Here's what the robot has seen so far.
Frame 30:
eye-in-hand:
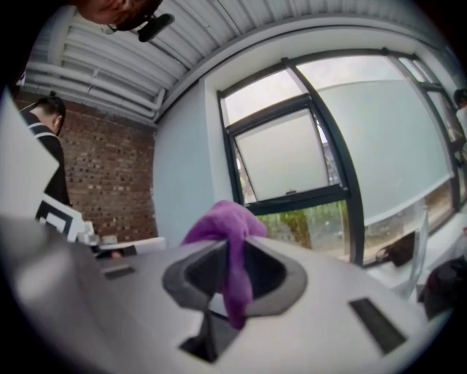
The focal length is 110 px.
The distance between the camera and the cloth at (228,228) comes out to 10.0 cm.
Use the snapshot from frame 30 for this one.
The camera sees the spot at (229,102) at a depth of 112.5 cm.
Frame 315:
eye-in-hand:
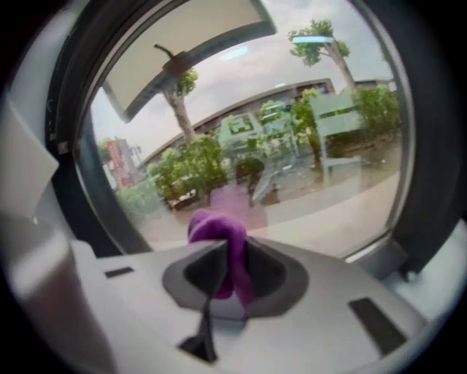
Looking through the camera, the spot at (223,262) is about 8.8 cm away.
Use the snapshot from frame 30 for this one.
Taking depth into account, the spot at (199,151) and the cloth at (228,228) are 84.8 cm apart.
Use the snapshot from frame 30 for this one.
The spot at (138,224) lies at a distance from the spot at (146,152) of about 97.3 cm.
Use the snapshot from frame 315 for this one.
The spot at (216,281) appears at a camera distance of 7.9 cm.
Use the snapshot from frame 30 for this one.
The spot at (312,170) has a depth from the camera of 83.7 cm.
